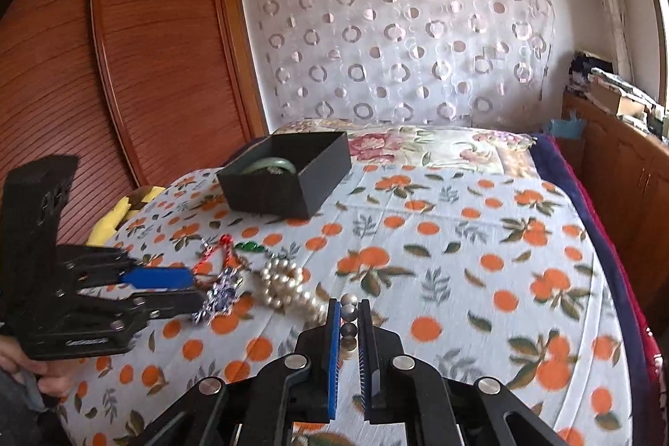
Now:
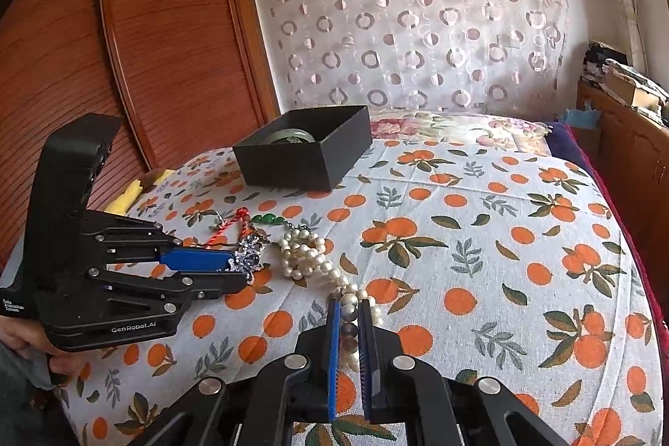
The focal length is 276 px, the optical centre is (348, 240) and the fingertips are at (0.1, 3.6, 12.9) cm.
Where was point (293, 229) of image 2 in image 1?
[273, 258]
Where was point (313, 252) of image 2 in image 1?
[291, 283]
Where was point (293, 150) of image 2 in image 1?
[273, 180]
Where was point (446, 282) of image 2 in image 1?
[414, 311]
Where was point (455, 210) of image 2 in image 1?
[427, 239]
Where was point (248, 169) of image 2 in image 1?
[231, 195]
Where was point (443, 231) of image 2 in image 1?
[414, 260]
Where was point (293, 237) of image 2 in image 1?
[273, 266]
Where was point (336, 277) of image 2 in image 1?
[313, 306]
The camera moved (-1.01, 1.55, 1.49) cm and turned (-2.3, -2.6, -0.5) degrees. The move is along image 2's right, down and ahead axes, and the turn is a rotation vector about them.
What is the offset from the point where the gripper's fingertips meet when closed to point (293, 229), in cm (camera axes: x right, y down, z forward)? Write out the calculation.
In image 1: (273, 258)
Lens distortion: small
With the camera's turn undone = (273, 258) rotated by (2.3, 2.6, 0.5) degrees = (286, 246)
Shift in y = 246 - 229 = 17 px
Pixels from centre = 246 - 240 = 6 px
Depth = (focal length · move down - pixels from centre · move ahead) / shift = (276 · 1.55 - 6 · 1.49) / 17 = (427.8 - 8.94) / 17 = 418.86 / 17 = 24.6 cm
Right of the camera = (x - centre x) · depth / focal length = (293 - 348) · 24.6 / 276 = -4.9 cm
Down from the camera = (y - centre y) · depth / focal length = (229 - 240) · 24.6 / 276 = -1.0 cm
Offset = (right, down, depth) - fingertips = (-4.9, -1.0, 24.6) - (0.1, 3.6, 12.9) = (-5.0, -4.6, 11.7) cm
Between the fingers? no
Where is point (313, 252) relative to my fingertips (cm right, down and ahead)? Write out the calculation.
In image 1: (291, 283)
Lens distortion: small
With the camera's turn undone = (291, 283) rotated by (2.3, 2.6, 0.5) degrees = (304, 271)
Shift in y = 271 - 252 = 19 px
Pixels from centre = 271 - 240 = 31 px
Depth = (focal length · move down - pixels from centre · move ahead) / shift = (276 · 1.55 - 31 · 1.49) / 19 = (427.8 - 46.19) / 19 = 381.61 / 19 = 20.1 cm
Right of the camera = (x - centre x) · depth / focal length = (313 - 348) · 20.1 / 276 = -2.5 cm
Down from the camera = (y - centre y) · depth / focal length = (252 - 240) · 20.1 / 276 = 0.9 cm
Offset = (right, down, depth) - fingertips = (-2.5, 0.9, 20.1) - (0.1, 3.6, 12.9) = (-2.6, -2.7, 7.2) cm
Between the fingers? no
